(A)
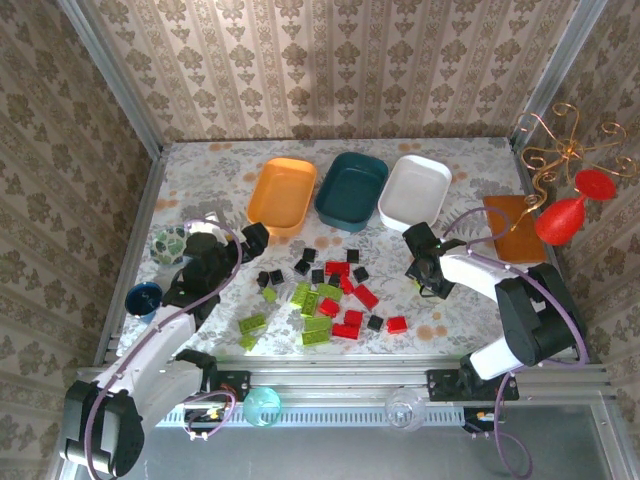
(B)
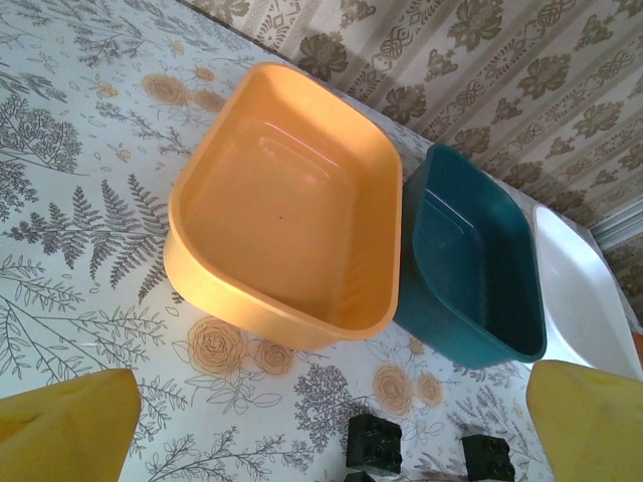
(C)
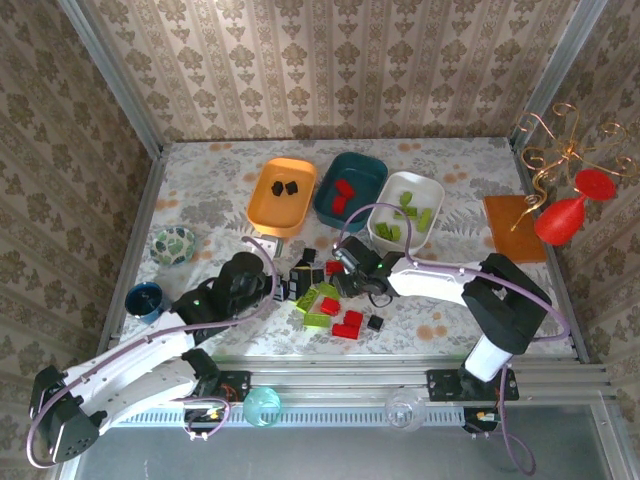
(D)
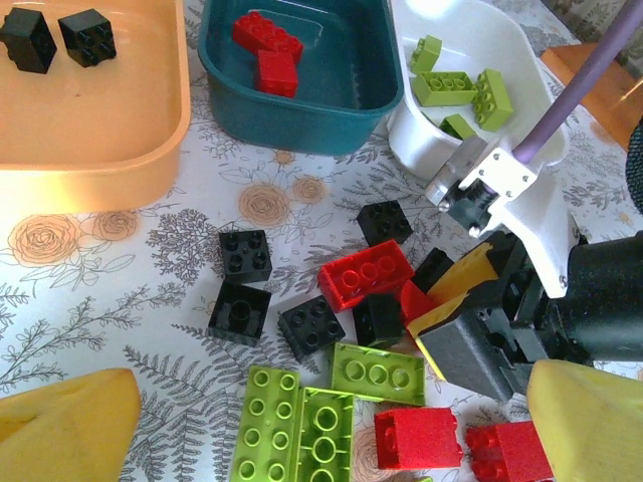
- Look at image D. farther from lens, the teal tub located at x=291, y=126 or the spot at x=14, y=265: The teal tub located at x=291, y=126
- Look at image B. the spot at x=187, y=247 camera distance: 20.5 cm
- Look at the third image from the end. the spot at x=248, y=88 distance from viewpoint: 32.6 cm
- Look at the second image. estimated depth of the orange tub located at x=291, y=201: 35.8 cm
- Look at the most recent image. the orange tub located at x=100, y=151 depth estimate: 28.8 cm
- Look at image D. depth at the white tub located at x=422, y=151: 33.2 cm
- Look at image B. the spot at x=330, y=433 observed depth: 26.5 cm
